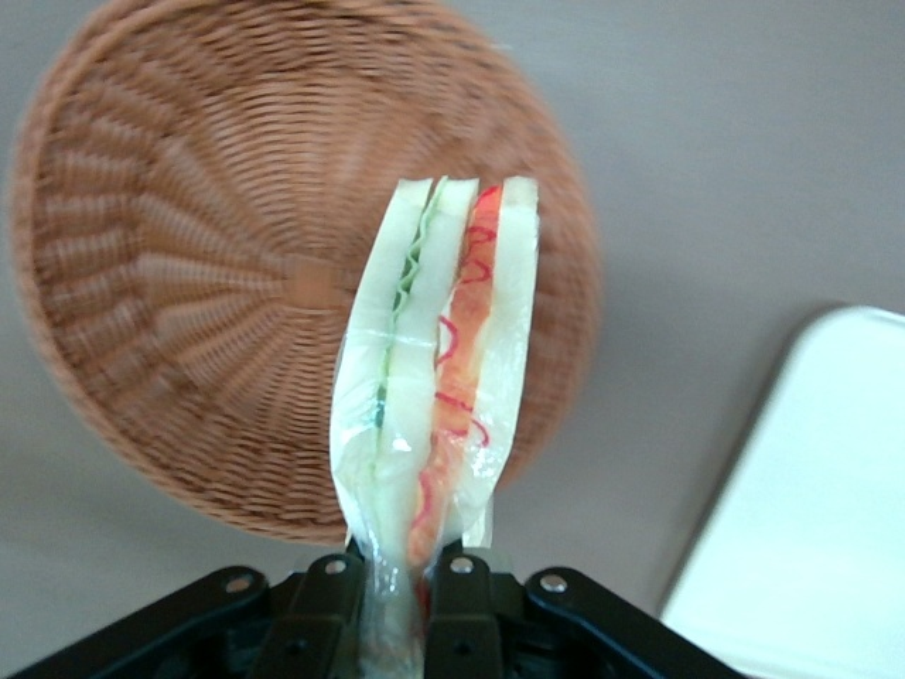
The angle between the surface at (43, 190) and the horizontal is 61°.
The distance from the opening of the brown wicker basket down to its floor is 44 mm.
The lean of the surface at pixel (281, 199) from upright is 87°.
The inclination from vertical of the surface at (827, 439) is 89°.
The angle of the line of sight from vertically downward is 19°.
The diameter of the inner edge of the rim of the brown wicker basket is 278 mm.
